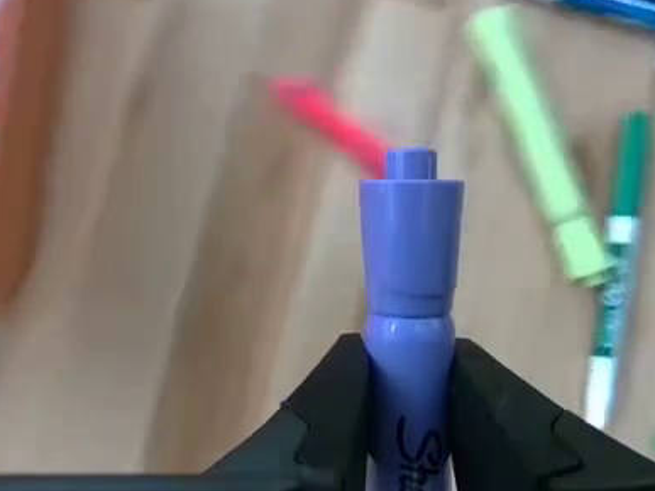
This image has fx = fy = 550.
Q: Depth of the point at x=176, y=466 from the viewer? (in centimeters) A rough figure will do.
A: About 22 centimeters
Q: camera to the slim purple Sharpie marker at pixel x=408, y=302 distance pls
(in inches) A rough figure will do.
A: About 3 inches
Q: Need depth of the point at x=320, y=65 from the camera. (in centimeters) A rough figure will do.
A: About 24 centimeters
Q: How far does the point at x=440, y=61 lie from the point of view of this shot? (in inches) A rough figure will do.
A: About 9 inches
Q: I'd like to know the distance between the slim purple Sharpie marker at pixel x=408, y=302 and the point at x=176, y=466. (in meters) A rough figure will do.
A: About 0.18 meters
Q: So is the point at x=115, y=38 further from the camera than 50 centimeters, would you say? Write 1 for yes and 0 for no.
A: 0
